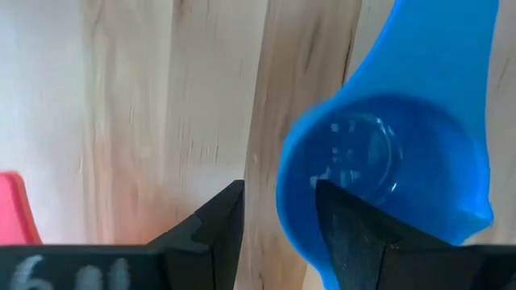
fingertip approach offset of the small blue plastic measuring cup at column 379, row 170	0.8 in.
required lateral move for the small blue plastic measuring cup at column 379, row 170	Right.
